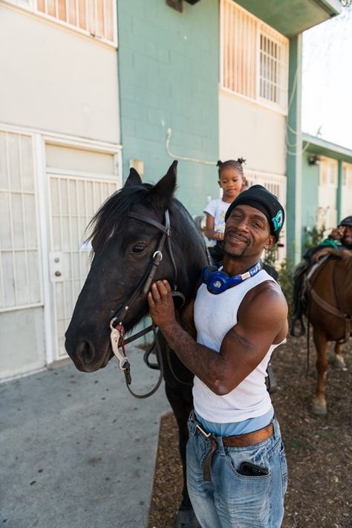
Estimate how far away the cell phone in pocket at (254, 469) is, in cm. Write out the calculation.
Edge pixels: (238, 467), (268, 473)
True size ≈ 11.4 cm
Size in pixels = √((268 − 238)² + (473 − 467)²) = 31 px
Focal length ≈ 330 px
Depth = focal length × true size / size in pixels = 330 × 11.4 / 31 = 121.4 cm
